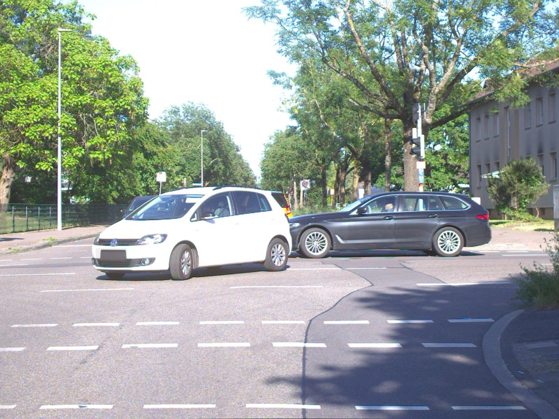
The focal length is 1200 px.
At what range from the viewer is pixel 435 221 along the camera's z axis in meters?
26.4

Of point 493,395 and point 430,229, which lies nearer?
point 493,395

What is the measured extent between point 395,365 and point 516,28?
32699 mm

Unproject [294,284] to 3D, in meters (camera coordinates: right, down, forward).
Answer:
(0.24, 1.19, 19.07)

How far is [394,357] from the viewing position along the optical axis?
10802mm

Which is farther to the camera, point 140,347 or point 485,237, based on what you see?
point 485,237

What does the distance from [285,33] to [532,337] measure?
2638 cm

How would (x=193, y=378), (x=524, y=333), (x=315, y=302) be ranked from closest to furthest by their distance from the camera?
(x=193, y=378), (x=524, y=333), (x=315, y=302)

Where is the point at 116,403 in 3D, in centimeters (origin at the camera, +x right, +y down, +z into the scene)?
(-116, 136, 850)

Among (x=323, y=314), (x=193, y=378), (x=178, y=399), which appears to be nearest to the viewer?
(x=178, y=399)

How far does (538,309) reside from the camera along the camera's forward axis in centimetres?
1438

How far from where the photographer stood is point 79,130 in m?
53.1

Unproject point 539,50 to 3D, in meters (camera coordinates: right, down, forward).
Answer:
(8.23, -5.01, 37.90)

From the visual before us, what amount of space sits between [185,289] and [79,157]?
34804mm

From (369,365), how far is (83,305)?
20.6ft

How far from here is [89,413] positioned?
8.01 m

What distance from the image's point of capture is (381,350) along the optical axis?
37.1 ft

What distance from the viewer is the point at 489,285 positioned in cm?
1860

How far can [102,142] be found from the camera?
5298 centimetres

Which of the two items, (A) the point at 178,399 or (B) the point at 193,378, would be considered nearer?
(A) the point at 178,399

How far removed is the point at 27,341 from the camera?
39.3ft

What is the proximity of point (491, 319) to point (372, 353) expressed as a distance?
2941 mm

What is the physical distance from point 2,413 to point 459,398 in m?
3.26
